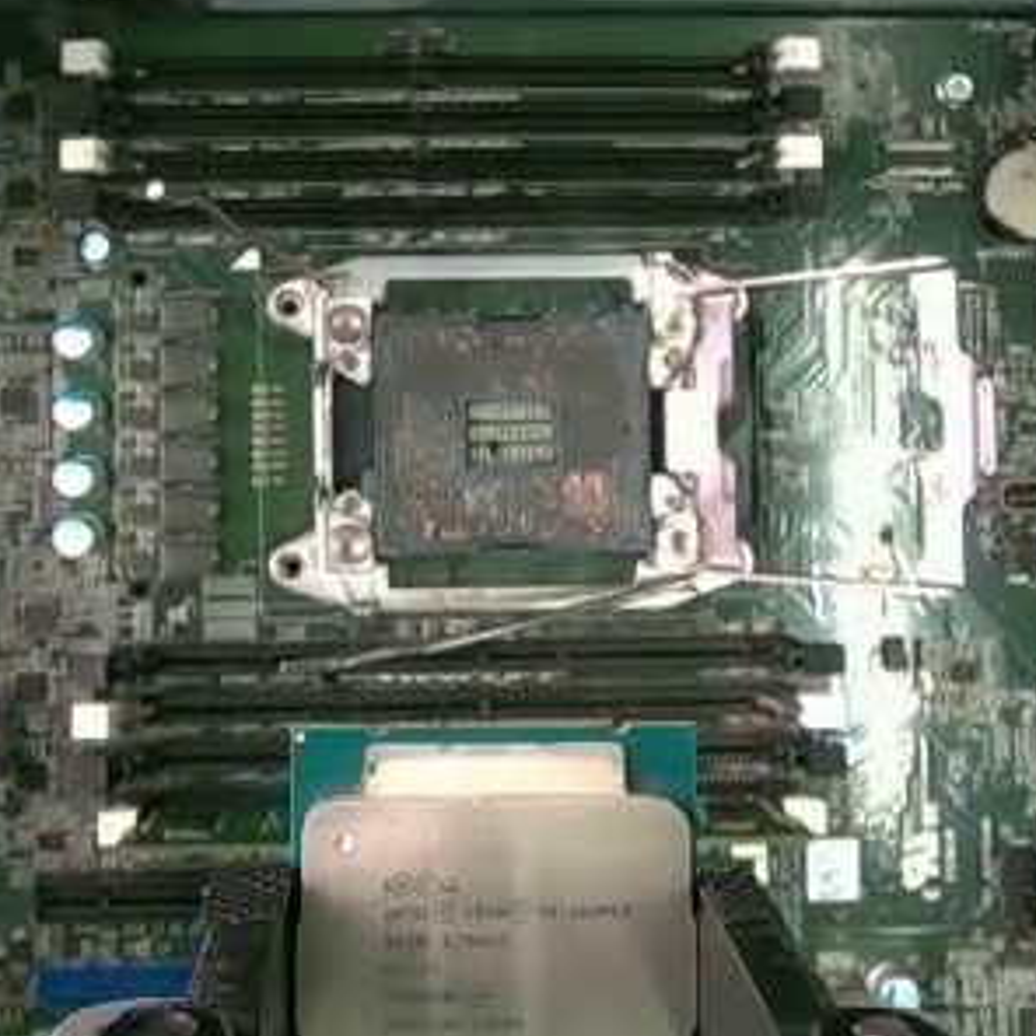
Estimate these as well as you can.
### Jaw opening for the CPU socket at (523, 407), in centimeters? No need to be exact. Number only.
9

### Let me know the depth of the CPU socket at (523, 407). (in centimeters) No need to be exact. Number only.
30

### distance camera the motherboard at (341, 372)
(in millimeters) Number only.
297

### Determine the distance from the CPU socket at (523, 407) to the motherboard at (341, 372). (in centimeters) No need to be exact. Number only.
4

